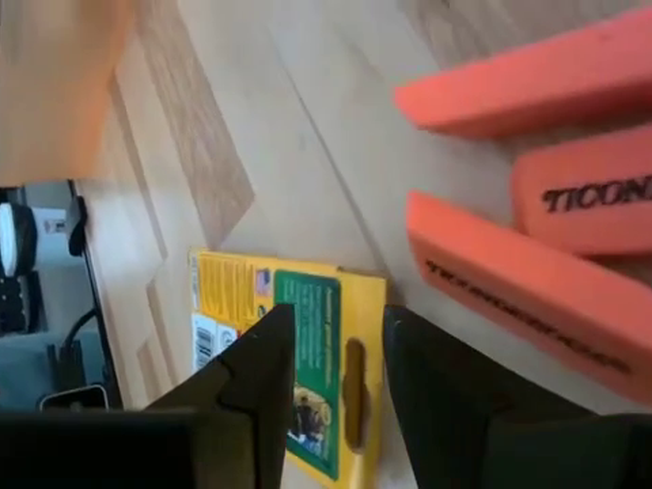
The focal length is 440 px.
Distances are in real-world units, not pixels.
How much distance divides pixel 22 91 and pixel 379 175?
0.26 m

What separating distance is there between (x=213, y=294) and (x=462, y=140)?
0.12 m

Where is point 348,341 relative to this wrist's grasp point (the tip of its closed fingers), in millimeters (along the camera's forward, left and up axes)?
(17, -3, -9)

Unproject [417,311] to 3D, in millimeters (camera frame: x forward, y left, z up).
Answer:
(122, -25, -18)

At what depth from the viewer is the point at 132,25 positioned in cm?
26.9

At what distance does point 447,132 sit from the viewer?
0.10 m

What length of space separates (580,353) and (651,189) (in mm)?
31

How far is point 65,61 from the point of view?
0.27m

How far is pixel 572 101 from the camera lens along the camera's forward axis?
7.7 centimetres

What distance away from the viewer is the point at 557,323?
0.278 feet

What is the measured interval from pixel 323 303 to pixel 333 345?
1.3 cm

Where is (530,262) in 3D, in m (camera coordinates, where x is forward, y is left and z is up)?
(0.088, -0.039, -0.004)

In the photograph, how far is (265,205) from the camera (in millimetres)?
172

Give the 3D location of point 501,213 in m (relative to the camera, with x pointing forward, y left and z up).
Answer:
(0.104, -0.040, 0.007)

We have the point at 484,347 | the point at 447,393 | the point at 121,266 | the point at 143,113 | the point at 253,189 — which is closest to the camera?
the point at 447,393

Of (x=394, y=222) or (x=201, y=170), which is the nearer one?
(x=394, y=222)

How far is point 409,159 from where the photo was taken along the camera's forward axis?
122 mm

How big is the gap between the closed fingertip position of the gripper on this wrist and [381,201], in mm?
40

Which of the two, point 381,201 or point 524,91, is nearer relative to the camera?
point 524,91

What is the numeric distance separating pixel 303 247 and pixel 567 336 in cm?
9.1

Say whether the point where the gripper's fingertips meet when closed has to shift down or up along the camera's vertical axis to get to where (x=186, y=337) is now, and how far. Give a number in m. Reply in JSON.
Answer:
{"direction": "down", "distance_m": 0.031}

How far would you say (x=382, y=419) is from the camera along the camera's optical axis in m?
0.13

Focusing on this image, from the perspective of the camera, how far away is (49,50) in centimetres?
25.9

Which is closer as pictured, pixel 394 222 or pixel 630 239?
pixel 630 239

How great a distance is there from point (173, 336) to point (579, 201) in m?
0.22

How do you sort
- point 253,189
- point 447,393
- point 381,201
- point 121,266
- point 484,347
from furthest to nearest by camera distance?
point 121,266, point 253,189, point 381,201, point 484,347, point 447,393

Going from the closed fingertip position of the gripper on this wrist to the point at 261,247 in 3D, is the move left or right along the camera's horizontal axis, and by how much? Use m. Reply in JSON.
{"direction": "left", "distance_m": 0.029}
